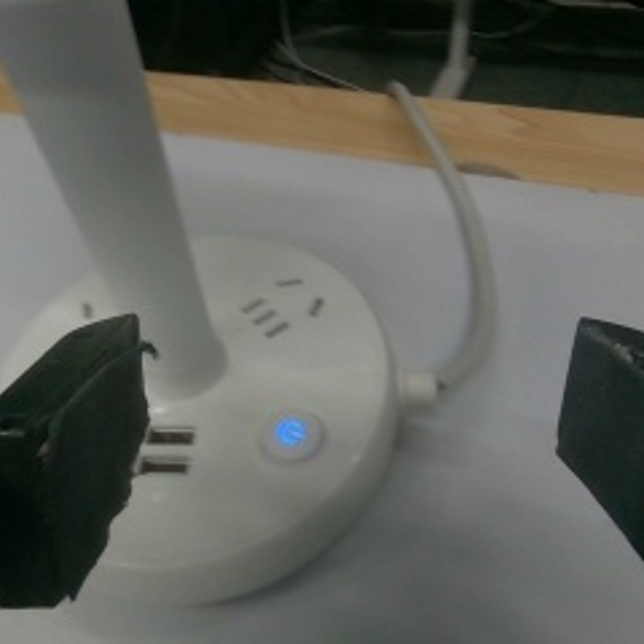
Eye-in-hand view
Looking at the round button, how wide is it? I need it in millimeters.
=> 14 mm
